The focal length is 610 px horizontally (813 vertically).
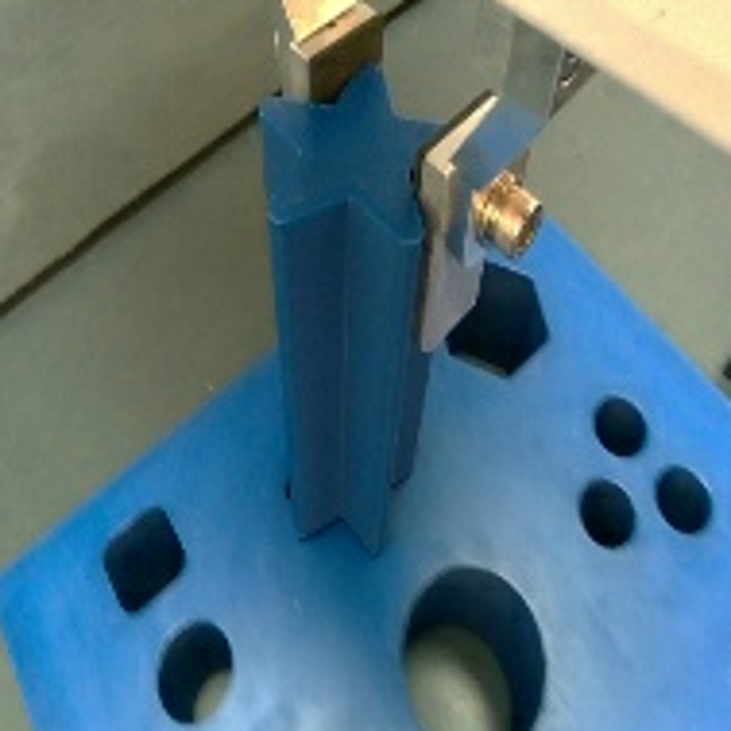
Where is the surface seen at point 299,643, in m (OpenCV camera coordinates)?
(-0.020, 0.063, 0.180)

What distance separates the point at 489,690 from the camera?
0.223m

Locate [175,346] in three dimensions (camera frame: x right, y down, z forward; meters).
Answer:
(-0.090, -0.007, 0.285)

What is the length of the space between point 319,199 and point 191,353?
184mm

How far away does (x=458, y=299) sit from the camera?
13.3 cm

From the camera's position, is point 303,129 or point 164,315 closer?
point 303,129

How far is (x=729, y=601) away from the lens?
0.616 ft

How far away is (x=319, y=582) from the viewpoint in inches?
7.41

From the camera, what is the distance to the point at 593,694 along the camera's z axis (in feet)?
0.577

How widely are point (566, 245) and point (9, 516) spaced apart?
24.6 centimetres

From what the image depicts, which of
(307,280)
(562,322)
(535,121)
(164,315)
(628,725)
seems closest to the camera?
(535,121)

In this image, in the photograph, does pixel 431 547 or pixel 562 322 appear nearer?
pixel 431 547

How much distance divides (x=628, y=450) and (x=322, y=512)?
11.6 centimetres

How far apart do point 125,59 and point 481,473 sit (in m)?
0.241

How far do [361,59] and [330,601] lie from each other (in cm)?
11.8

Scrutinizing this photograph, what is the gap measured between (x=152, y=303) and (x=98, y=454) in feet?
0.211

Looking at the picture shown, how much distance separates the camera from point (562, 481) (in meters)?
0.204

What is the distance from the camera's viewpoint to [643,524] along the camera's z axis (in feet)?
0.650

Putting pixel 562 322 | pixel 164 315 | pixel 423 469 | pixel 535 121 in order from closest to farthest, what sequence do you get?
pixel 535 121, pixel 423 469, pixel 562 322, pixel 164 315

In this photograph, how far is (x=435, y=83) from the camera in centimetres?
36.9

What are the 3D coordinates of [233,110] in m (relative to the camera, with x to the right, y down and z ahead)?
(-0.075, -0.109, 0.342)

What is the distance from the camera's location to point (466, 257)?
4.43 inches

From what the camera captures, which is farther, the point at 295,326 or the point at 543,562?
the point at 543,562
